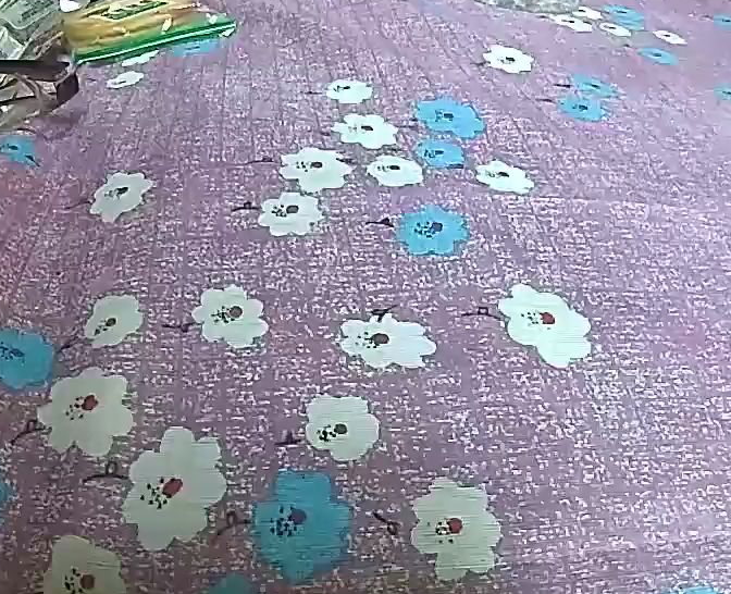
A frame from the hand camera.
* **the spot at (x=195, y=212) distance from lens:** 19.7 cm
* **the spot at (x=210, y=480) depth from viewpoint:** 12.9 cm
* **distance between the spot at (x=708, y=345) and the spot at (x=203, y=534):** 13.3 cm
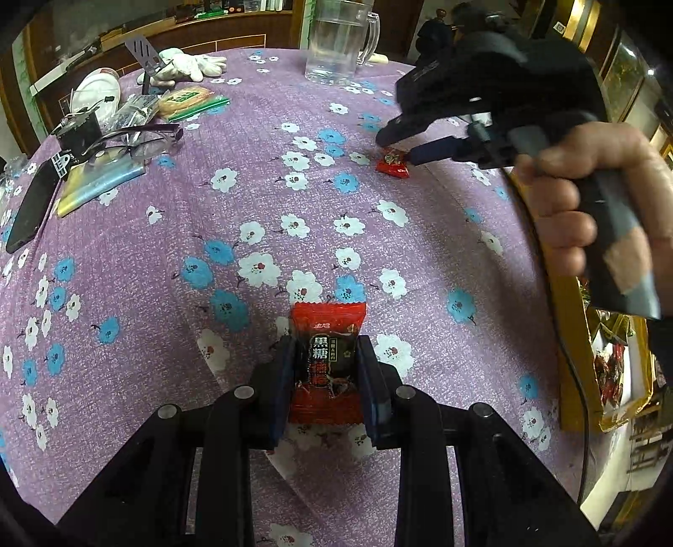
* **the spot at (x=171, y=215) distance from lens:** 15.8 cm
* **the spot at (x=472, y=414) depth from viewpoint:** 6.3 cm
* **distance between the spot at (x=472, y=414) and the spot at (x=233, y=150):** 24.7 cm
